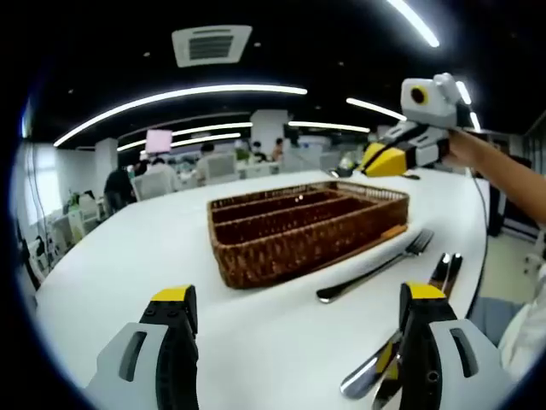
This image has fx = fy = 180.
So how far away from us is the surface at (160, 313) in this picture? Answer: 2.4 inches.
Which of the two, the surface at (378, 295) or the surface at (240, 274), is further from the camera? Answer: The surface at (240, 274).
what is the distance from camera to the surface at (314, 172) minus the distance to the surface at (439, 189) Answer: 23.3 inches.
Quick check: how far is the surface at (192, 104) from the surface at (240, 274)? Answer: 175.6 inches.
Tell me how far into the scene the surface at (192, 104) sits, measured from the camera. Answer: 125.2 inches.
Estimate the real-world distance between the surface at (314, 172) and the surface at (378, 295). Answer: 40.9 inches.
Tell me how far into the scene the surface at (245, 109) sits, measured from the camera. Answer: 143.0 inches.
